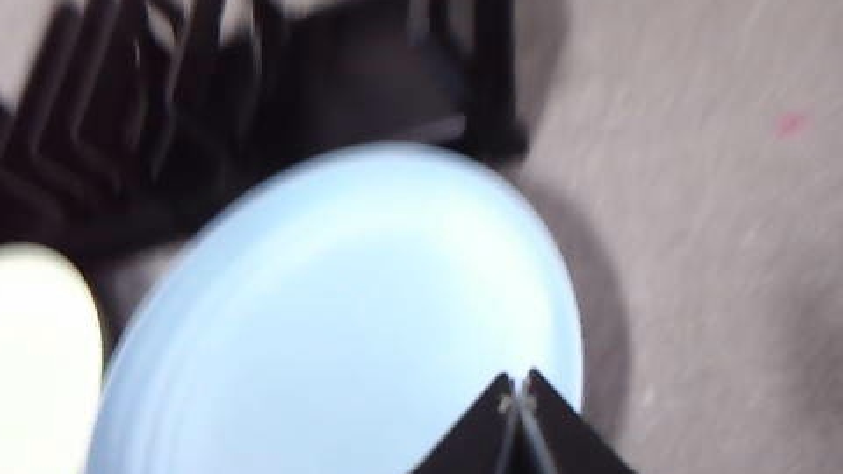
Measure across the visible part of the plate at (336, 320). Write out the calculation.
Actual span ≈ 19.6 cm
Edge pixels: (87, 469), (547, 228)
Apparent span = √((547 − 87)² + (469 − 228)²) = 519 px
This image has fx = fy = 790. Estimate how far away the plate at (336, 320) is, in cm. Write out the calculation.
Depth = focal length × actual span ÷ apparent span = 790 × 19.6 ÷ 519 = 29.8 cm
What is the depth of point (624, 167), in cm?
29.7
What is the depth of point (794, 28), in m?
0.29
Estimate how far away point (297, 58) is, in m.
0.40
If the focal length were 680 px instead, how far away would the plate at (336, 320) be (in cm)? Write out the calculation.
Depth = focal length × actual span ÷ apparent span = 680 × 19.6 ÷ 519 = 25.7 cm
